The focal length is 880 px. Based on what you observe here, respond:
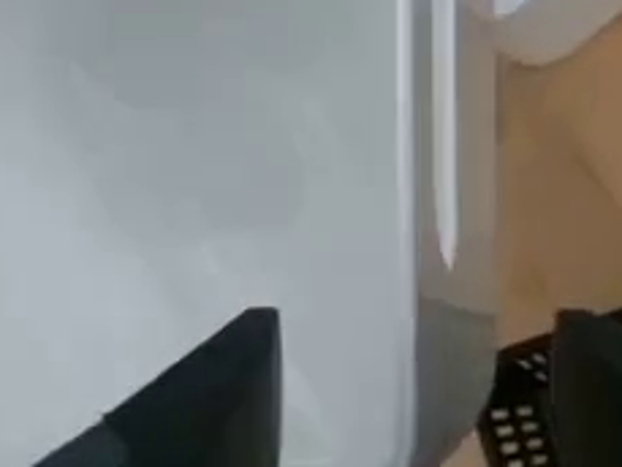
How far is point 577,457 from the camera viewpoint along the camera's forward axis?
9.7cm

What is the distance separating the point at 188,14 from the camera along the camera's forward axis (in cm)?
22.7

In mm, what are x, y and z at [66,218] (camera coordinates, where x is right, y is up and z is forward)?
(-67, 4, 242)

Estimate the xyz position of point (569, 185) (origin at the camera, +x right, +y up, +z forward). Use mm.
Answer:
(120, 22, 405)

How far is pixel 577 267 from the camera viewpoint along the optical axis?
1.300 ft

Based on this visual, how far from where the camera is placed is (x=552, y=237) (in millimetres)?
404

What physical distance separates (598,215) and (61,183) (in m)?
0.25

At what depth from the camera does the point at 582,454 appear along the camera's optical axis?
9.5cm

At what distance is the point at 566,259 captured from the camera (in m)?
0.40

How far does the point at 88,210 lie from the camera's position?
0.789 ft

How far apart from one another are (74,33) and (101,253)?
0.06m

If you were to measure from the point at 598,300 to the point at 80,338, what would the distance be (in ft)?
0.80

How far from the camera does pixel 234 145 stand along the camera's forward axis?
0.739 ft

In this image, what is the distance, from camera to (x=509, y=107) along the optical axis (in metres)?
0.43

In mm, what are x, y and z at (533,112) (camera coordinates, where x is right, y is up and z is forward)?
(107, 58, 419)
